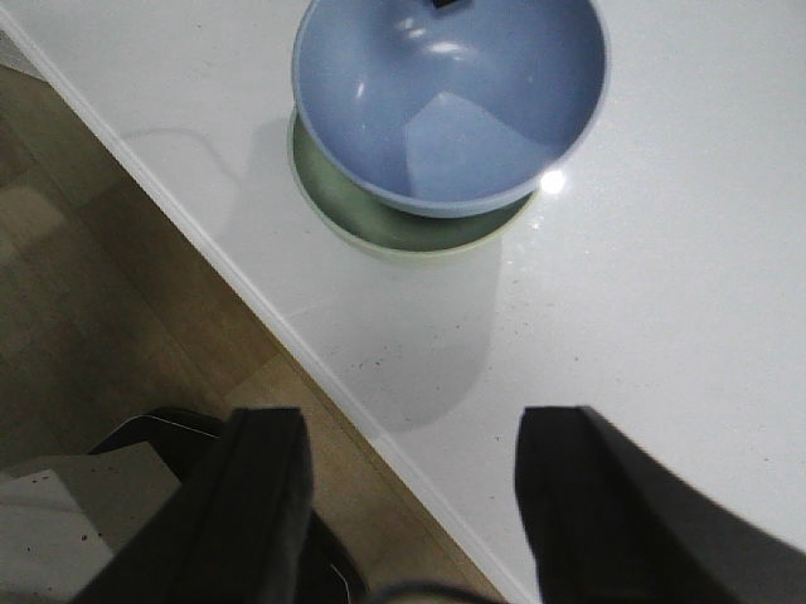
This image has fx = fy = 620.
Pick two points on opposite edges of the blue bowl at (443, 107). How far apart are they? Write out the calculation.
True size ≈ 13.3 cm
Opposite edges: (297, 108), (595, 108)
Apparent size = 595 - 297 = 298 px
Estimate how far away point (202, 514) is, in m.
0.082
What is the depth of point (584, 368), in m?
0.338
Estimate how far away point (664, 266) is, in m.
0.360
